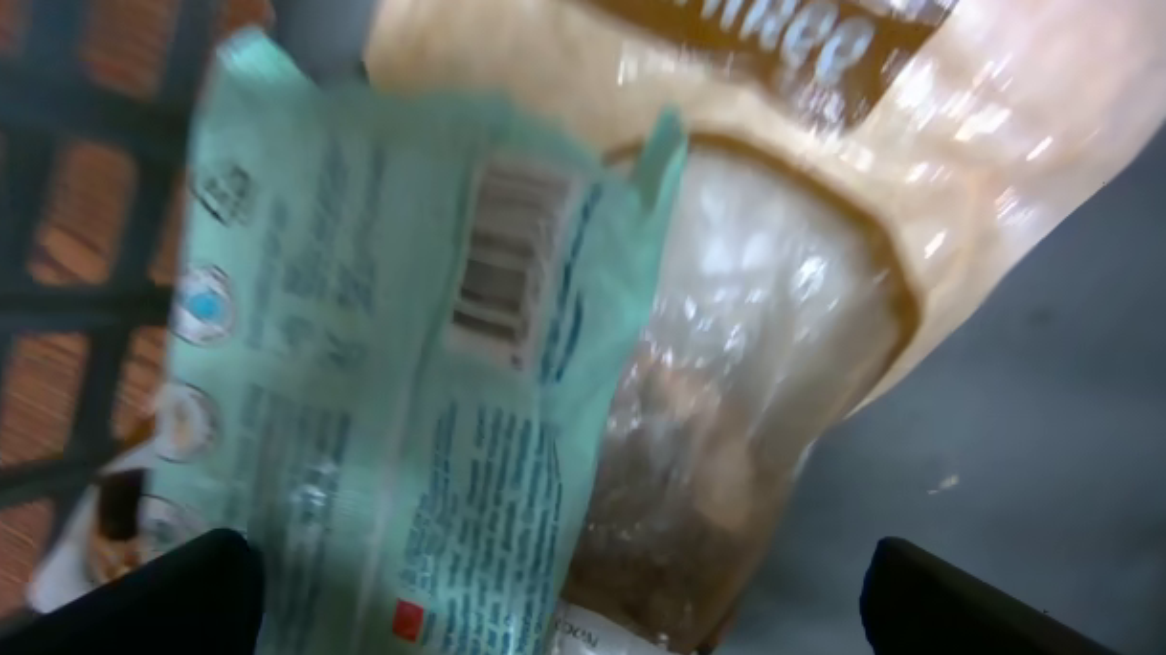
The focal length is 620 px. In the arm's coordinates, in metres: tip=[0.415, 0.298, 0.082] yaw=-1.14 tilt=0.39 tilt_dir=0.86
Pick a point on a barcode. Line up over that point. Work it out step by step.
Barcode: at (525, 192)
Spot straight below the gripper: (548, 566)
Error right in the picture ≈ -0.002 m
Error up in the picture ≈ 0.056 m
Picture right, in the arm's axes = (cos(yaw), sin(yaw)) = (cos(-1.14), sin(-1.14)) = (0.418, -0.909)
Picture up, in the arm's axes = (-sin(yaw), cos(yaw)) = (0.909, 0.418)
Move = error right × picture right + error up × picture up = -0.002 × (0.418, -0.909) + 0.056 × (0.909, 0.418) = (0.050, 0.025) m
New position = tip + move = (0.415, 0.298) + (0.050, 0.025) = (0.465, 0.323) m
Length of the move = √(0.050² + 0.025²) = 0.056 m
Already lined up (within 0.02 m)? 0.056 ≥ 0.02, so no
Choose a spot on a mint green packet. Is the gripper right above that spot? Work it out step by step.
Mint green packet: at (414, 290)
Spot straight below the gripper: (548, 566)
Error right in the picture ≈ -0.018 m
Error up in the picture ≈ 0.042 m
Picture right, in the arm's axes = (cos(yaw), sin(yaw)) = (cos(-1.14), sin(-1.14)) = (0.418, -0.909)
Picture up, in the arm's axes = (-sin(yaw), cos(yaw)) = (0.909, 0.418)
Move = error right × picture right + error up × picture up = -0.018 × (0.418, -0.909) + 0.042 × (0.909, 0.418) = (0.031, 0.034) m
New position = tip + move = (0.415, 0.298) + (0.031, 0.034) = (0.446, 0.332) m
Length of the move = √(0.031² + 0.034²) = 0.046 m
Lined up (within 0.02 m)? 0.046 ≥ 0.02, so no
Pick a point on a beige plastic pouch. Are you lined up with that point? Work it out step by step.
Beige plastic pouch: at (912, 125)
Spot straight below the gripper: (548, 566)
Error right in the picture ≈ 0.061 m
Error up in the picture ≈ 0.073 m
Picture right, in the arm's axes = (cos(yaw), sin(yaw)) = (cos(-1.14), sin(-1.14)) = (0.418, -0.909)
Picture up, in the arm's axes = (-sin(yaw), cos(yaw)) = (0.909, 0.418)
Move = error right × picture right + error up × picture up = 0.061 × (0.418, -0.909) + 0.073 × (0.909, 0.418) = (0.092, -0.025) m
New position = tip + move = (0.415, 0.298) + (0.092, -0.025) = (0.507, 0.273) m
Length of the move = √(0.092² + (-0.025)²) = 0.095 m
Lined up (within 0.02 m)? 0.095 ≥ 0.02, so no
